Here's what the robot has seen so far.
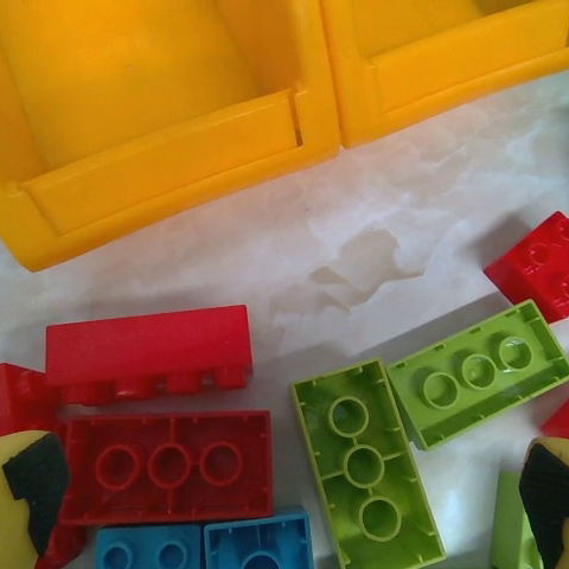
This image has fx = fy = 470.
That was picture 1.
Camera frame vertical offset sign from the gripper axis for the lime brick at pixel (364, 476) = down
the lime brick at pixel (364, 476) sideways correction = right: 0.024 m
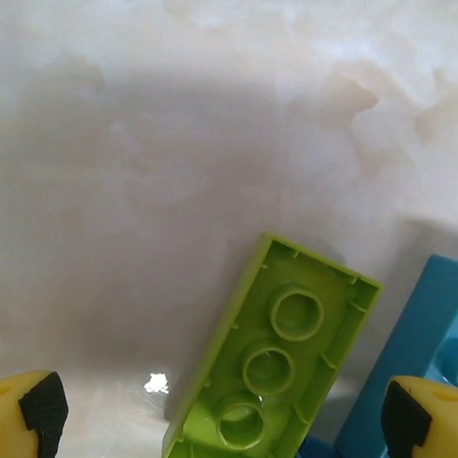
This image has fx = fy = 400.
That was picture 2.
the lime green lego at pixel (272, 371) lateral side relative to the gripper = right
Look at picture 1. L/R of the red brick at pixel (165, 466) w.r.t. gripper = left
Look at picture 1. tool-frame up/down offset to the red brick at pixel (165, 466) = down: 0.044 m
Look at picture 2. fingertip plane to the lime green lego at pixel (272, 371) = 0.011 m
